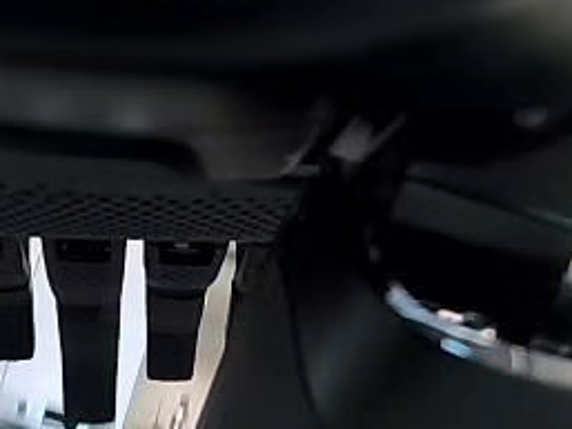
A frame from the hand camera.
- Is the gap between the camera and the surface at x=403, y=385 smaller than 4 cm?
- no
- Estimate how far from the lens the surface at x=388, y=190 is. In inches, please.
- 2.4 in
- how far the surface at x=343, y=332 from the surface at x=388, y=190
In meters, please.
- 0.012 m
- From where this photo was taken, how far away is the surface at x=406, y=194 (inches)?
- 2.4 in
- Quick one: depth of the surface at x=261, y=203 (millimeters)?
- 71 mm
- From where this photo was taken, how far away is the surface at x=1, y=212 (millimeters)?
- 71 mm
